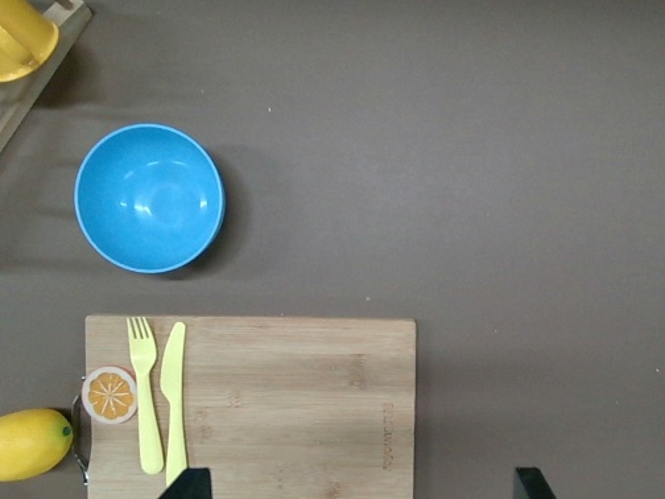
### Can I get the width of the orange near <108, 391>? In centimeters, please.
Around 5.4 cm across.

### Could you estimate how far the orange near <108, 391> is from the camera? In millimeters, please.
Maybe 501 mm.

